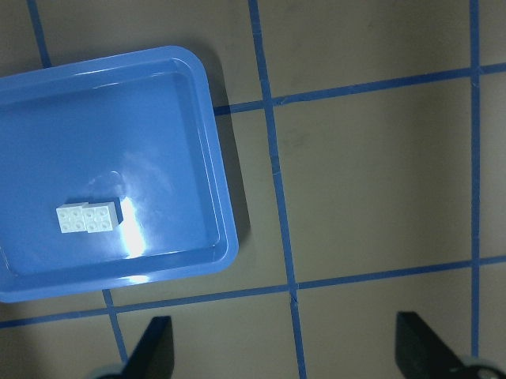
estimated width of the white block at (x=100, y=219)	4 centimetres
